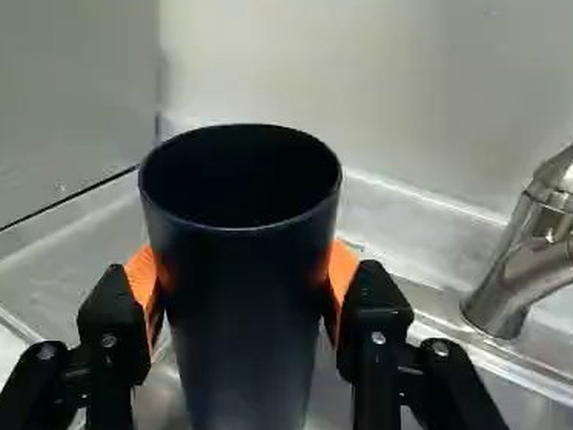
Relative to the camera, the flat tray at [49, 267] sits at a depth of 37 cm.
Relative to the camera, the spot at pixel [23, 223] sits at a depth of 38 cm.
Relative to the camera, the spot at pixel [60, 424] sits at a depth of 12 cm.
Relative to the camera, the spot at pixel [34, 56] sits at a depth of 31 cm.
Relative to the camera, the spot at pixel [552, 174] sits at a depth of 34 cm.
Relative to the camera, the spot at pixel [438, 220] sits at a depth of 48 cm.
